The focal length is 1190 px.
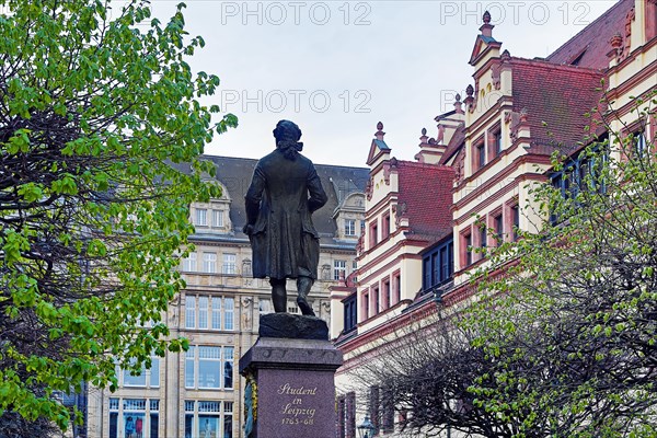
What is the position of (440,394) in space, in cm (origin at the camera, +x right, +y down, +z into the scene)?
(307, 481, 3269)

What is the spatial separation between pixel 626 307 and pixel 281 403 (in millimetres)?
5611

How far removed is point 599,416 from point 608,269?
3011 mm

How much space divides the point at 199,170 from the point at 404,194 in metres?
30.5

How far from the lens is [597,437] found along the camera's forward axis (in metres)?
21.1

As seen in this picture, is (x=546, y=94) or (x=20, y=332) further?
(x=546, y=94)

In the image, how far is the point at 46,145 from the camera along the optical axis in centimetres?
1753

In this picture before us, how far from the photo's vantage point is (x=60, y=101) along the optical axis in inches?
670

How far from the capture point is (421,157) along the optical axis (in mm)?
54281

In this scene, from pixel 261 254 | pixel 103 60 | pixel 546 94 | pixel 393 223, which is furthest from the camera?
pixel 393 223

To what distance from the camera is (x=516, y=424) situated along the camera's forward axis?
93.5ft

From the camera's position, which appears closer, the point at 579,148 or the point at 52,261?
the point at 52,261

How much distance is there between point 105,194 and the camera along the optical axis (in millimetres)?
19500

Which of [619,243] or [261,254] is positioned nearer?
[261,254]

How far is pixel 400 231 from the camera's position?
4841cm

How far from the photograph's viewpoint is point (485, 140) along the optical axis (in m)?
40.2

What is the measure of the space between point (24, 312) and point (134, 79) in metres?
3.93

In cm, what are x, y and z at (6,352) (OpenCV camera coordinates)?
(-502, 207, 1858)

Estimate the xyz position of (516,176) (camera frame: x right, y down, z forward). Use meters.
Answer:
(5.85, -1.31, 37.19)

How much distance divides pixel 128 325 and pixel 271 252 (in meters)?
4.50

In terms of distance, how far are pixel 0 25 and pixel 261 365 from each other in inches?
259

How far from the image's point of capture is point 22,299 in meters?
14.4

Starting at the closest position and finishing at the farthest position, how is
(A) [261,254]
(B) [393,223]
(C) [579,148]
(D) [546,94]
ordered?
1. (A) [261,254]
2. (C) [579,148]
3. (D) [546,94]
4. (B) [393,223]
